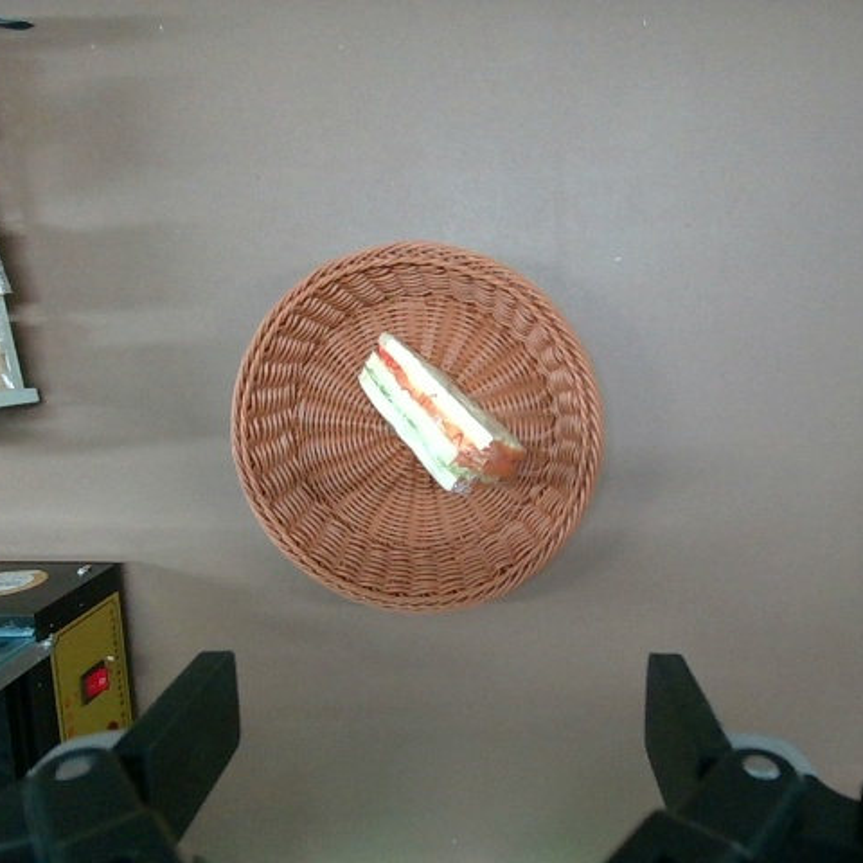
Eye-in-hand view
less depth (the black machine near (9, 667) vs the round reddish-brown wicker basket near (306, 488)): black machine
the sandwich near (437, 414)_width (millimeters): 53
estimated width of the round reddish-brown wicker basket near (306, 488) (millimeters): 291
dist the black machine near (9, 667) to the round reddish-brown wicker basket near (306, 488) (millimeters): 242
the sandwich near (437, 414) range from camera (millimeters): 496
